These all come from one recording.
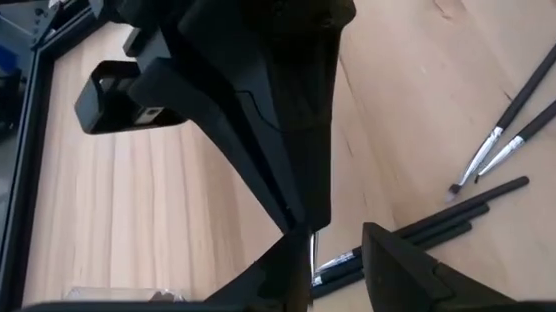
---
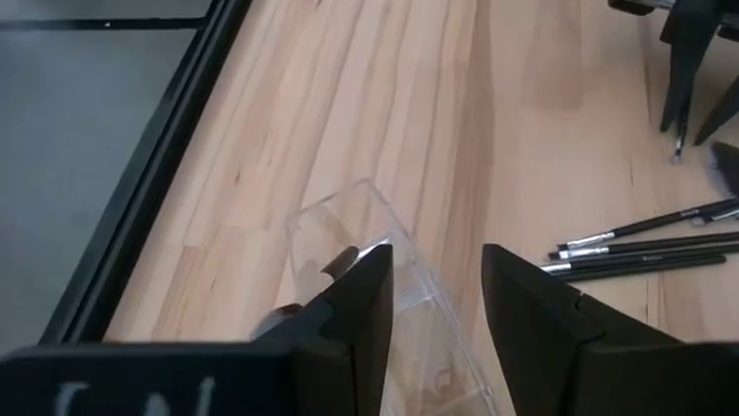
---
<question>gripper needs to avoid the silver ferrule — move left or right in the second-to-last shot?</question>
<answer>left</answer>
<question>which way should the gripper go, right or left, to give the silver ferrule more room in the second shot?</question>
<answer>left</answer>
